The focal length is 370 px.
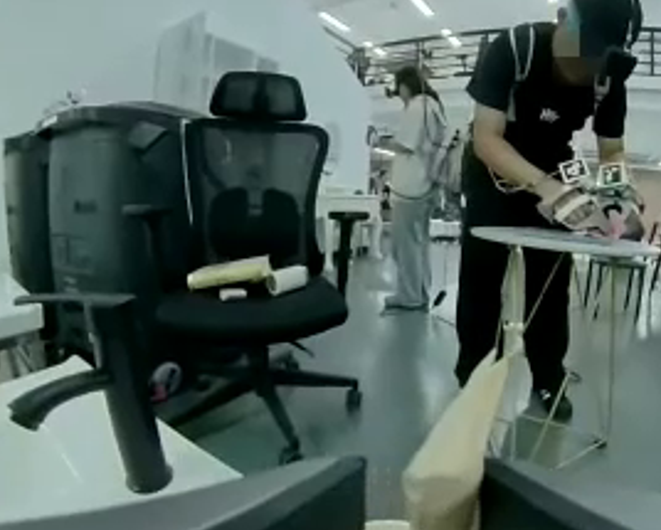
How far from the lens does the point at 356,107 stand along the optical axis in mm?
4616

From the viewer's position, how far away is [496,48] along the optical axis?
943mm

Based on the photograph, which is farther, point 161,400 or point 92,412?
point 161,400

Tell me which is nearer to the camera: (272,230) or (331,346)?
(272,230)

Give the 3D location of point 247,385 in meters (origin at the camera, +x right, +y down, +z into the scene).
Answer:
(-0.281, 0.393, 1.214)

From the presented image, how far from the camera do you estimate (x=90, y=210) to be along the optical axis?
1218mm

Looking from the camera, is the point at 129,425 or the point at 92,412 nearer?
the point at 129,425

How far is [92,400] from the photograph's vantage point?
44.9 cm

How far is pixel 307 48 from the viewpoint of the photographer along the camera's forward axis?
12.177ft

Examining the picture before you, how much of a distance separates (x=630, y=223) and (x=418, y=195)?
147.3cm

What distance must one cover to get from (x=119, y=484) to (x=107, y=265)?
1.09m

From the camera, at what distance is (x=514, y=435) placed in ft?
3.35

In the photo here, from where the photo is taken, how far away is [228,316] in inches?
37.41

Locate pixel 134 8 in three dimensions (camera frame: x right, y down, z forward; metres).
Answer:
(-1.404, -1.713, 2.226)

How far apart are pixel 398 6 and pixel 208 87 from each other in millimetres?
5781

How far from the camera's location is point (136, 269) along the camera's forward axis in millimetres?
1242

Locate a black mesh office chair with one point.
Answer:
(215, 242)

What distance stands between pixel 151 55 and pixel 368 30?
5.90 m

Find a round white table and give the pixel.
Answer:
(575,242)
